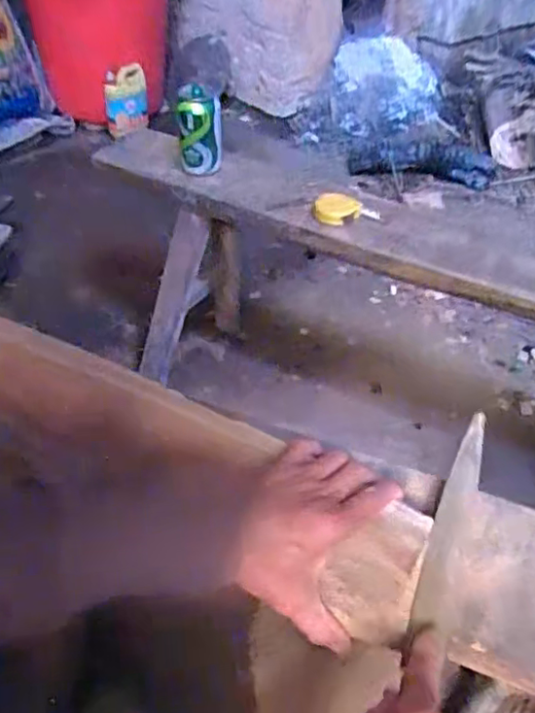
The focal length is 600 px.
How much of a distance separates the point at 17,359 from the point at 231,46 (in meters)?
1.861

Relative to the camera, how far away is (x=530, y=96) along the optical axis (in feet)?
6.521

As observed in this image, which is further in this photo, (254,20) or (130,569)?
(254,20)

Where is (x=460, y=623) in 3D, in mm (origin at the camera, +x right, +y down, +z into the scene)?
(140, 196, 427)

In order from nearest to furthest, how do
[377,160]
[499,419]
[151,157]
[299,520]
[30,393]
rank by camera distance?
1. [299,520]
2. [30,393]
3. [151,157]
4. [499,419]
5. [377,160]

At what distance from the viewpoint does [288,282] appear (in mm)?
1511

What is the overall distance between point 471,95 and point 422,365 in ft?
4.278

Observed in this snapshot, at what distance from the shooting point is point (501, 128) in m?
2.030

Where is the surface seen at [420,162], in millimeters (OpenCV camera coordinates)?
(480, -606, 1984)

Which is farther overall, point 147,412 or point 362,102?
point 362,102

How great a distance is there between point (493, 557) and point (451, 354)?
0.940 m

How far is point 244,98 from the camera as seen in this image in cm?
231.9

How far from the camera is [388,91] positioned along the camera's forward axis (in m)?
2.299

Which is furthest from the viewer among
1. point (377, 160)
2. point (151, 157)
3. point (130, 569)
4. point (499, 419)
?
point (377, 160)

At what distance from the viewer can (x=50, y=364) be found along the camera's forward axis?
22.85 inches

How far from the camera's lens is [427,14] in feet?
8.137

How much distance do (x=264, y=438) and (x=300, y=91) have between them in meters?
1.975

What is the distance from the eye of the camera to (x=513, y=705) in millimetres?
529

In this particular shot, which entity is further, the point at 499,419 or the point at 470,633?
the point at 499,419

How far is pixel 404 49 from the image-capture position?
2509mm

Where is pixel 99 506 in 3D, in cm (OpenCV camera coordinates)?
(-15.5, 13.9, 52.8)

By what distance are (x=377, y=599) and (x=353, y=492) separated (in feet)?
0.264

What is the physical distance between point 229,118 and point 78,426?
1931 mm
